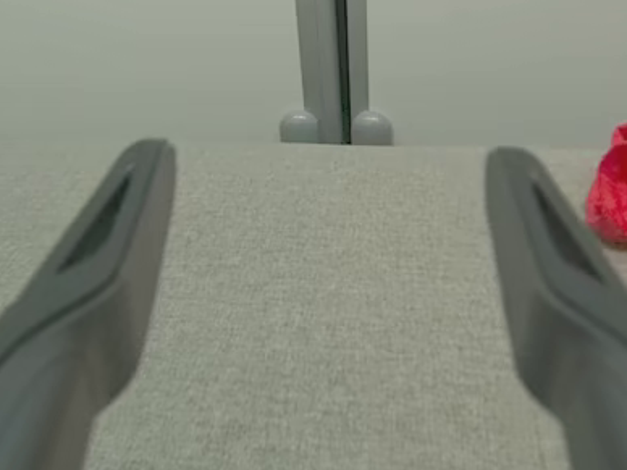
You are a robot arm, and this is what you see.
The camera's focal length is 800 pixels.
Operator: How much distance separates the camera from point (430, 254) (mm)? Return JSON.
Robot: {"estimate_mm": 364}
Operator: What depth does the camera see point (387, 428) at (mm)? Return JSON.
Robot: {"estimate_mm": 281}
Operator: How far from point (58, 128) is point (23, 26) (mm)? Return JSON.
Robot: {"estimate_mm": 114}
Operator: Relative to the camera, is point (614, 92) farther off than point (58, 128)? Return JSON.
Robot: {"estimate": false}
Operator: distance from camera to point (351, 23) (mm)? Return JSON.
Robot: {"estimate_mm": 716}
